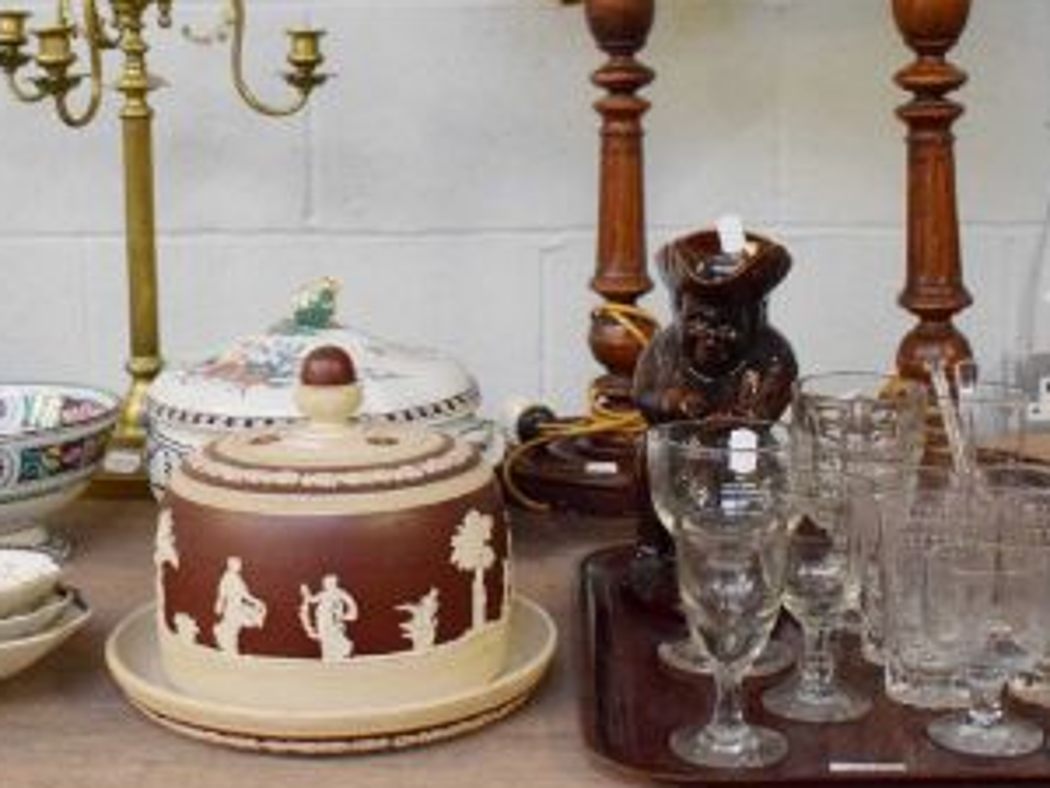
Operator: Before I go further, how long is the cheese dome base plate at <327, 723> (centimeters)?
Robot: 26 cm
